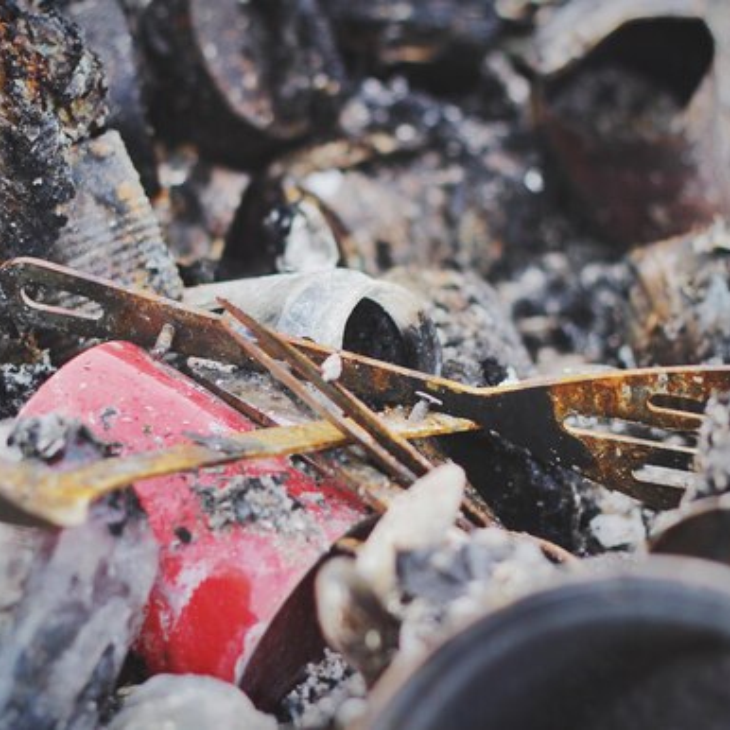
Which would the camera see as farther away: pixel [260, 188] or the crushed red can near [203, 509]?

pixel [260, 188]

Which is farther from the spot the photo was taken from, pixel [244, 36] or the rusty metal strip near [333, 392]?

pixel [244, 36]

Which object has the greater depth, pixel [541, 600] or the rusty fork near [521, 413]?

the rusty fork near [521, 413]

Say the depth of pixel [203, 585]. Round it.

11 inches

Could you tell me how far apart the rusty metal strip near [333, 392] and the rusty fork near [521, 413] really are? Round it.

2 inches

